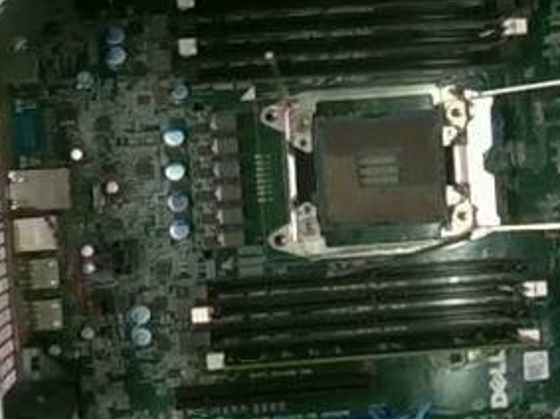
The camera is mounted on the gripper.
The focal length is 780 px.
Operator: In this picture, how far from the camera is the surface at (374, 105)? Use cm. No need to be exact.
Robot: 36 cm
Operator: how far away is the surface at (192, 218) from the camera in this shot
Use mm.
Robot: 349 mm
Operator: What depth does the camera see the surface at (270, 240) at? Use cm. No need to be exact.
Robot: 35 cm
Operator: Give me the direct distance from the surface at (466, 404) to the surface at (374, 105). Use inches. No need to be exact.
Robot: 6 in
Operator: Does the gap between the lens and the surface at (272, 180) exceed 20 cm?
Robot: yes
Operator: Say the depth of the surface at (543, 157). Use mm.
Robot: 376 mm
